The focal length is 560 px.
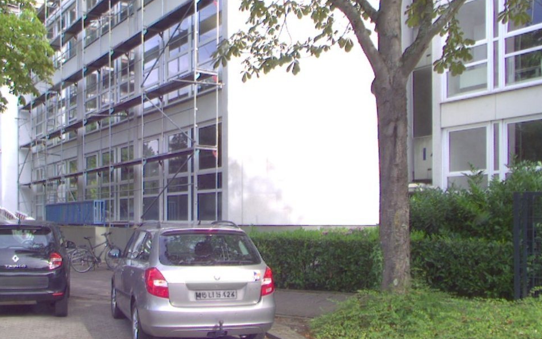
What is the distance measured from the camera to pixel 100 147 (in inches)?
878

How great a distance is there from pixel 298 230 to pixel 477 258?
454cm

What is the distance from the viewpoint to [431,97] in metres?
22.8

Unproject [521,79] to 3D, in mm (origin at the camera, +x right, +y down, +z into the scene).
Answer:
(7338, -2530, 18325)

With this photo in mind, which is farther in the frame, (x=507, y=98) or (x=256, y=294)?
(x=507, y=98)

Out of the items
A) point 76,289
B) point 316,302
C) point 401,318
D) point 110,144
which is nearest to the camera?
point 401,318

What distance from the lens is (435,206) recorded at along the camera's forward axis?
12133 millimetres

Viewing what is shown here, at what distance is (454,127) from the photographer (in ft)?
60.7

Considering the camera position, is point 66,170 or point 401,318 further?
point 66,170

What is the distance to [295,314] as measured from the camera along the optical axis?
931cm

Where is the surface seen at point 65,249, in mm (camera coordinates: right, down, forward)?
(-3694, 1361, 9523)

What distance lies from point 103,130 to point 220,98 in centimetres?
822

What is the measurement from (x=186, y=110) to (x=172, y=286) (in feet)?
38.8

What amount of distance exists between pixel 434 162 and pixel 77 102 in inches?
692

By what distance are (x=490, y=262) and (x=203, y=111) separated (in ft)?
29.3

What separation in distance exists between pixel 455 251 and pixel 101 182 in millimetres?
15488

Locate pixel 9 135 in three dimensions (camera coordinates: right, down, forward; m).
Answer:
(-14.20, -1.88, 28.73)

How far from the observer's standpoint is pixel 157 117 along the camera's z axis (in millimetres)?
18684

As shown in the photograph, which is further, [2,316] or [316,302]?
[316,302]

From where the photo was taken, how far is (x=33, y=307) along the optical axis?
939cm

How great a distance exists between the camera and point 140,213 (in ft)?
63.9

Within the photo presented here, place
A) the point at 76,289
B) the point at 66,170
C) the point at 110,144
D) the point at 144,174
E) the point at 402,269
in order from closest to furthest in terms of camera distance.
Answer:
the point at 402,269 → the point at 76,289 → the point at 144,174 → the point at 110,144 → the point at 66,170

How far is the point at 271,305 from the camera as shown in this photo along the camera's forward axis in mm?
6256
